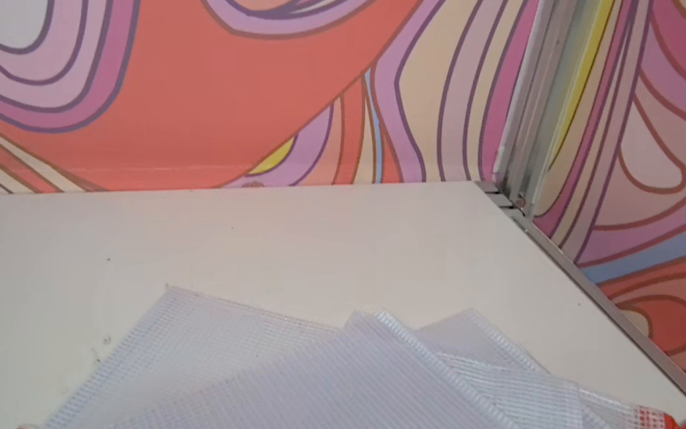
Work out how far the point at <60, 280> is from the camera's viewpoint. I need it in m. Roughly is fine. 0.31 m
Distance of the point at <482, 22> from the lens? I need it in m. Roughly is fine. 0.48 m
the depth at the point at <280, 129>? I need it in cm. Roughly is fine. 48 cm
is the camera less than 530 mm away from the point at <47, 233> yes
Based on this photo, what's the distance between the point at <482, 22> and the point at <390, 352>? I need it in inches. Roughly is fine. 13 in
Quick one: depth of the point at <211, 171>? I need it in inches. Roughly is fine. 19 in
